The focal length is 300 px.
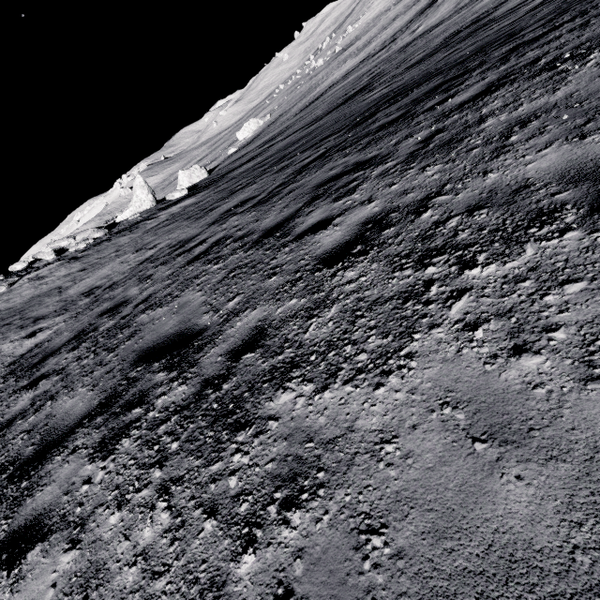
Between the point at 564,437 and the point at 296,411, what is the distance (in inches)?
51.1

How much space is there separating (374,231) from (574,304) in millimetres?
1888

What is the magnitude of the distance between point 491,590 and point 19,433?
18.2 ft

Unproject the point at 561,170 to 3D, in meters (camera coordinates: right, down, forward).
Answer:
(2.01, -1.00, 2.31)

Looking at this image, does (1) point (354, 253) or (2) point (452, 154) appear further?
(2) point (452, 154)

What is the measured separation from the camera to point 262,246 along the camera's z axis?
15.2 feet

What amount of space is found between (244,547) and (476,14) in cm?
2738

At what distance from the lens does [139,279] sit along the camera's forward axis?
7.61 metres

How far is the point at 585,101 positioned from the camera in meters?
2.90

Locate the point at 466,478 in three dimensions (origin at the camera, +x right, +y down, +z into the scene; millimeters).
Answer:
(671, 720, 1209)

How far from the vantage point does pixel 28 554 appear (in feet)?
7.29

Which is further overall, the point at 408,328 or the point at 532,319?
the point at 408,328

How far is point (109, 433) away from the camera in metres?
2.89

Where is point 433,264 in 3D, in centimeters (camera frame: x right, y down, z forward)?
(101, -27, 226)

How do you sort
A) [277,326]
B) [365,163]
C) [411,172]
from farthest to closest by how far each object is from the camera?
[365,163] → [411,172] → [277,326]

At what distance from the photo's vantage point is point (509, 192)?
243cm

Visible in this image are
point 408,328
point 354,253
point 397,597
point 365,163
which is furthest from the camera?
point 365,163

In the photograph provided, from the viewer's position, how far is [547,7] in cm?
864

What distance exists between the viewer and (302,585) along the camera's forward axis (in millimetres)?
1229

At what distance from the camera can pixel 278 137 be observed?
2708 centimetres

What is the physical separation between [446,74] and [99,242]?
716 inches

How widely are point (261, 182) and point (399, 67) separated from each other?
49.3 ft

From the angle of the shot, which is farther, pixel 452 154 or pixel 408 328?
pixel 452 154
